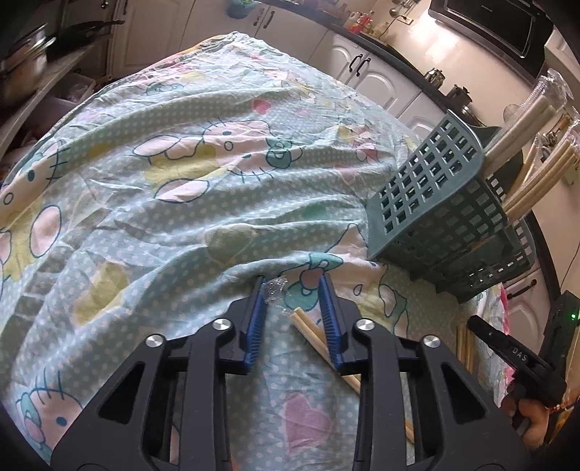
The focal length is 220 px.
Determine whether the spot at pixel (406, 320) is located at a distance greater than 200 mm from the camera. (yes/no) No
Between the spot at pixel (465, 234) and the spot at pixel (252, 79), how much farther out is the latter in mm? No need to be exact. 118 mm
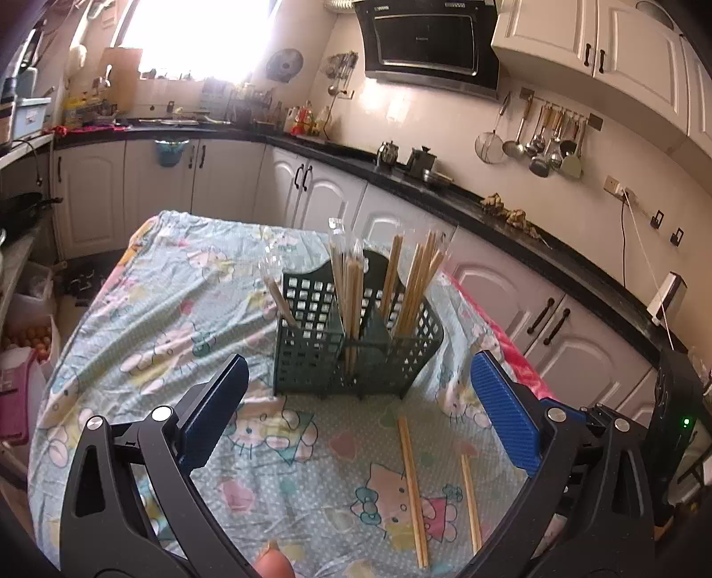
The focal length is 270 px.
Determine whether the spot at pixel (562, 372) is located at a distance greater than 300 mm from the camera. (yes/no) Yes
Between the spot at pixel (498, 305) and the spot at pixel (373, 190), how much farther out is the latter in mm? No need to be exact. 241 mm
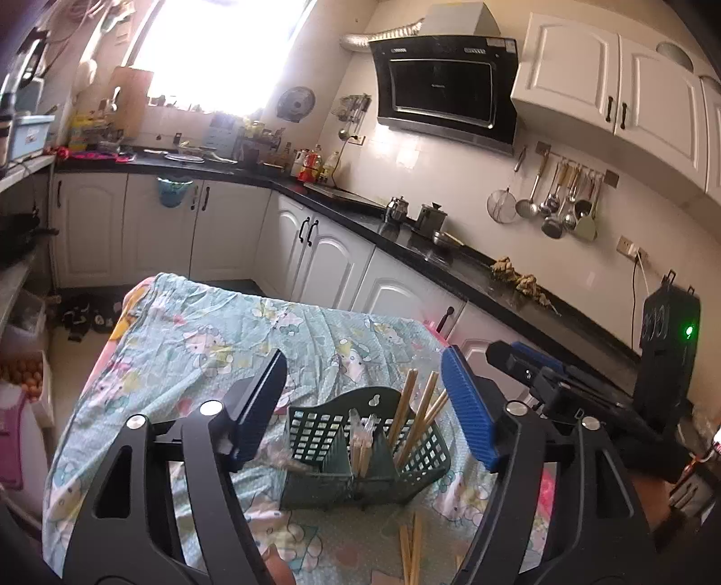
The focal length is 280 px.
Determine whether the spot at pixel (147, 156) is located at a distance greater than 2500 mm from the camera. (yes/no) No
